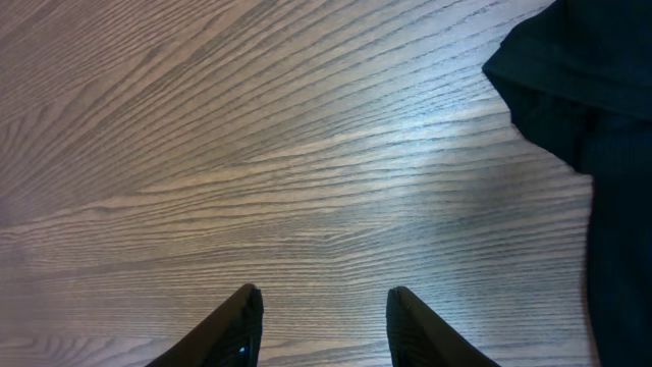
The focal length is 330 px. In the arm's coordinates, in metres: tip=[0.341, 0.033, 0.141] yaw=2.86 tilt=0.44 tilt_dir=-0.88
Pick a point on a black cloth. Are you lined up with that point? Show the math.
Black cloth: at (568, 66)
Going straight down, the gripper lands at: (402, 195)
Gap right in the image ~ 0.084 m
Gap up in the image ~ 0.080 m
Image right, in the arm's axes = (cos(yaw), sin(yaw)) = (cos(2.86), sin(2.86)) = (-0.961, 0.278)
Image up, in the arm's axes = (-sin(yaw), cos(yaw)) = (-0.278, -0.961)
Move = gap right * image right + gap up * image up = 0.084 * (-0.961, 0.278) + 0.080 * (-0.278, -0.961) = (-0.103, -0.054) m
New position = tip + move = (0.341, 0.033) + (-0.103, -0.054) = (0.238, -0.021) m
Distance to move = sqrt((-0.103)**2 + (-0.054)**2) = 0.116 m
Lined up (within 0.02 m)? 0.116 >= 0.02, so no
